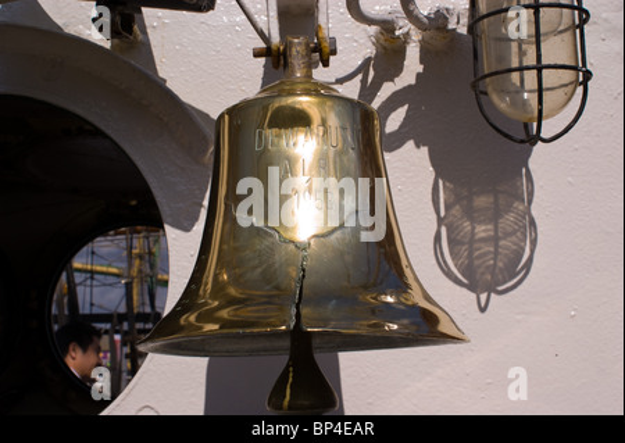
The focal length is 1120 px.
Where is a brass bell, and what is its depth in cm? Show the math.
Location: (300, 240)
Edges: (300, 38), (300, 410)
Apparent span = 410 − 38 = 372 px
Physical span ≈ 40.0 cm
Depth = focal length × physical span / apparent span = 1120 × 40.0 / 372 = 120.4 cm
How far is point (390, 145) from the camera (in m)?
1.56
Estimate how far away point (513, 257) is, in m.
1.51
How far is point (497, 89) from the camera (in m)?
1.42
